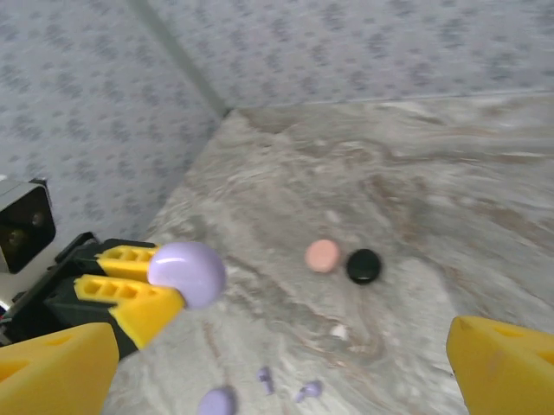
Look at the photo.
- How far should you strafe to line up with the black disc at (364, 265) in centimetres?
- right by 11.1cm
- How far must the arm move sideways so the gripper is aligned with the pink disc at (322, 254) in centimetres?
- right by 6.2cm
- How far ahead of your fingertips is the small lavender earbud at (312, 389), counting only the way the gripper faces in centimetres?
- about 19.4cm
- Compute the distance along the gripper's forward axis from the finger tips to the black disc at (364, 265). (in centimetres)
- about 29.0cm
